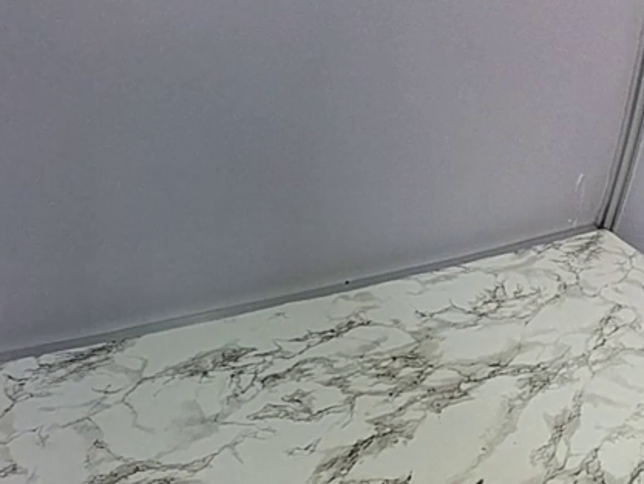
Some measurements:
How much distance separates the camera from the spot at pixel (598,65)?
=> roughly 708 mm
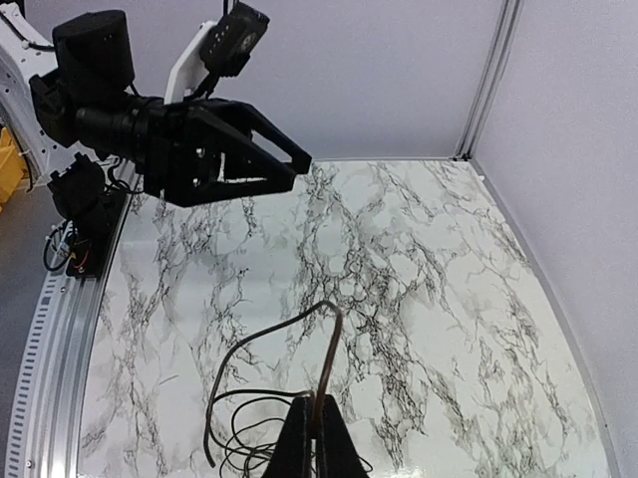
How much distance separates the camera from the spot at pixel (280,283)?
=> roughly 481 mm
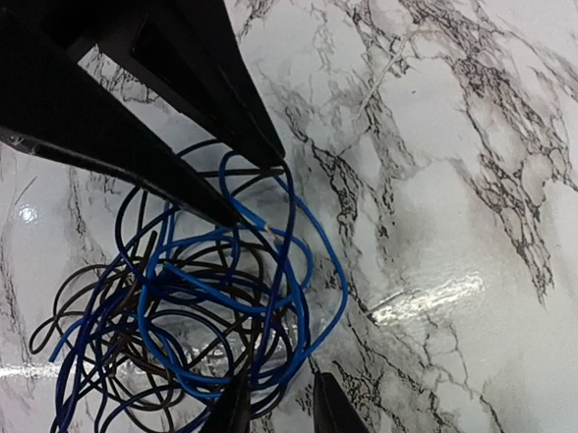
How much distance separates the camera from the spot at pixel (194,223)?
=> roughly 147 mm
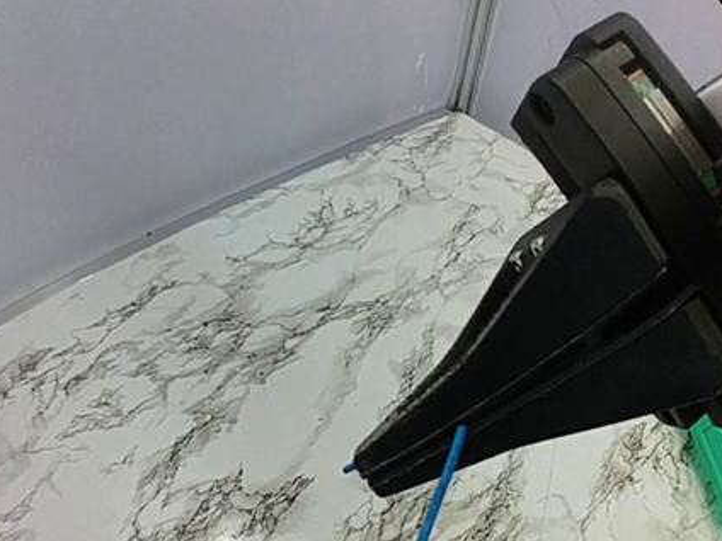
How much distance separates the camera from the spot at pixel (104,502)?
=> roughly 393 mm
